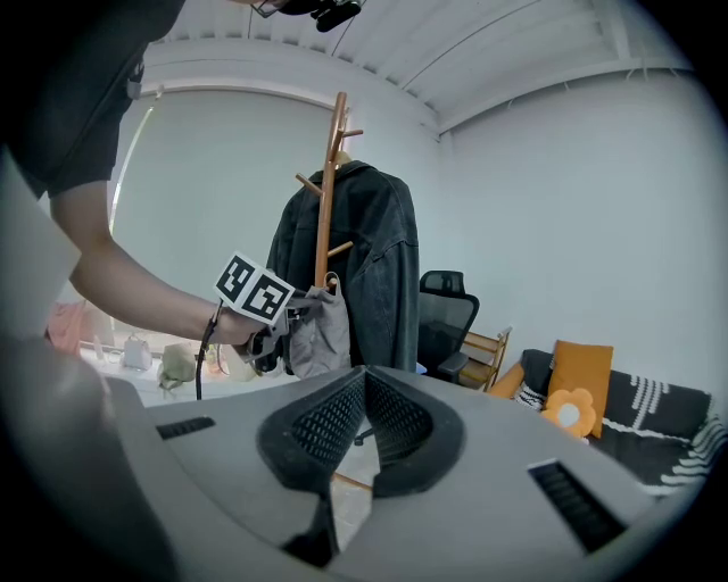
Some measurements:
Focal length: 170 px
(1) Do you see an office chair anywhere?
Solution: yes
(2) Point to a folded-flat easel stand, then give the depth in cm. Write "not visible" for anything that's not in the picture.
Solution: not visible
(3) Give me the depth of the jacket. Give it in cm. No need to be exact. Write "not visible" for anything that's not in the picture.
Solution: 37
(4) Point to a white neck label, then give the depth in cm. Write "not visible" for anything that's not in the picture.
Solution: not visible
